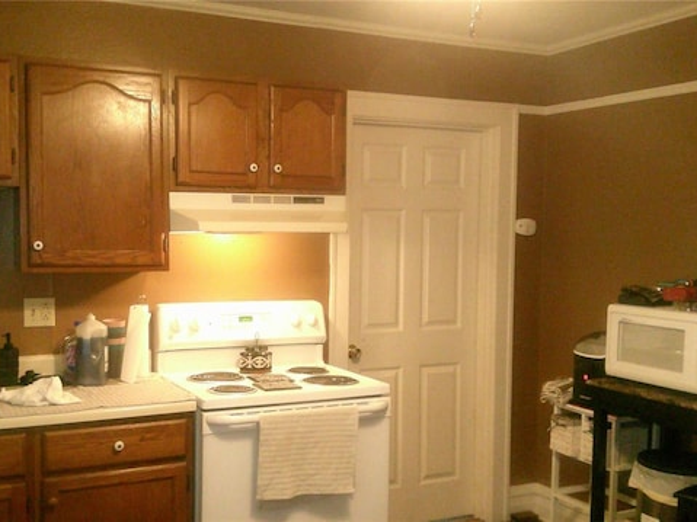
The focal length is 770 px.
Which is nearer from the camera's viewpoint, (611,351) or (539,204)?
(611,351)

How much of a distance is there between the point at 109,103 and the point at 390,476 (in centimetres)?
227

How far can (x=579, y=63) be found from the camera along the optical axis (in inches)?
156

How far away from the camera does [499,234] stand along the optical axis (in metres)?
4.01

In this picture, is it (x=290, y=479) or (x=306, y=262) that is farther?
(x=306, y=262)

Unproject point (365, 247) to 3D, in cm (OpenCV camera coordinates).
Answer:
(9, -6, 379)

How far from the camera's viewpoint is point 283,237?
11.6 feet

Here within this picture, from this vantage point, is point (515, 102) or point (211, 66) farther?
point (515, 102)

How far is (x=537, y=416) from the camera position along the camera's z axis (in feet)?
13.7

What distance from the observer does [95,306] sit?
3.15m

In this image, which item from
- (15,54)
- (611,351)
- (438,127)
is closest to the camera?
(15,54)

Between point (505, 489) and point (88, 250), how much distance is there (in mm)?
2494

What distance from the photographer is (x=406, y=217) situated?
389 cm

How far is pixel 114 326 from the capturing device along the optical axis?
307cm

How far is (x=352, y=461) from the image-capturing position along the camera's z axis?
2.92m

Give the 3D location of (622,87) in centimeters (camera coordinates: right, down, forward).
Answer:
(131, -83, 373)

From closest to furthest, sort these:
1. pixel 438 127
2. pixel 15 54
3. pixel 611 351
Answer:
pixel 15 54 < pixel 611 351 < pixel 438 127

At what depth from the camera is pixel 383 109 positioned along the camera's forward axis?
12.1 feet

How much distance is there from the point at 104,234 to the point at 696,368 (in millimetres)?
2282

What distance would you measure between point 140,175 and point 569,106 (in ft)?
7.44

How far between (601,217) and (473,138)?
2.50 feet

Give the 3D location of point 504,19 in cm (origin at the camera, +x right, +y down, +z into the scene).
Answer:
(71, -110, 353)

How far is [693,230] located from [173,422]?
2.34 m
